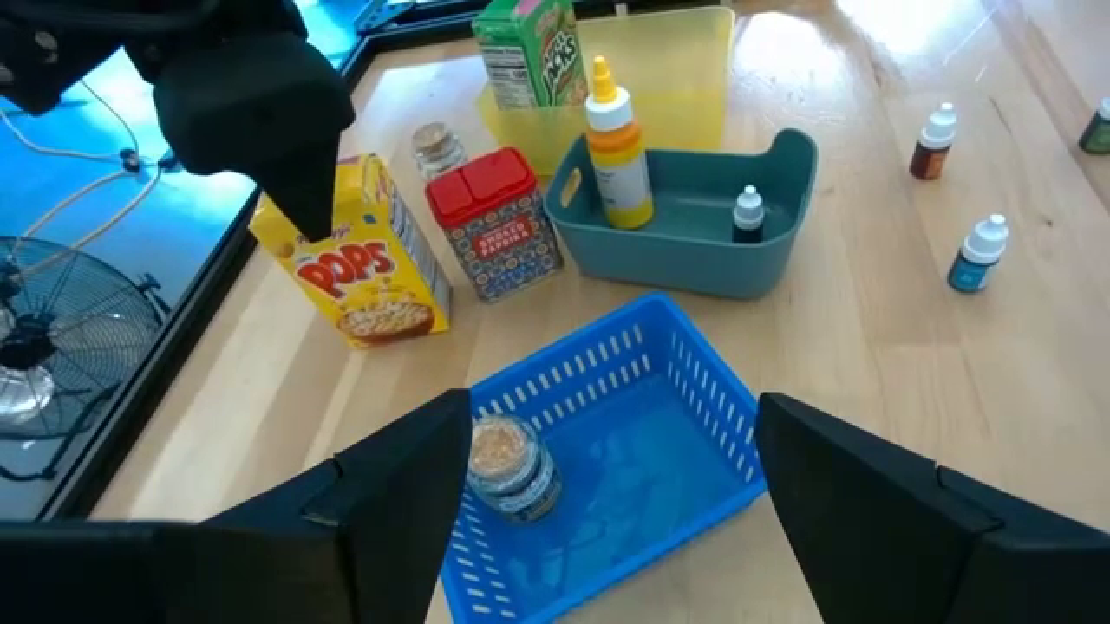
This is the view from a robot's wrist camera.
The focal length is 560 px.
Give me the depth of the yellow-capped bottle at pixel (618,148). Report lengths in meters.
0.347 meters
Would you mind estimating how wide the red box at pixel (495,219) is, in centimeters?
6.0 centimeters
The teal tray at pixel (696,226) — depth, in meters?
0.387 meters
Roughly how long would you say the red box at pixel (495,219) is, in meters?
0.091 meters
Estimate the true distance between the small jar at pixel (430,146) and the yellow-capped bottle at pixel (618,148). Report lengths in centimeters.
15.8 centimeters
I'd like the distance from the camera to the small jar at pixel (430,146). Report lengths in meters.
0.426 meters
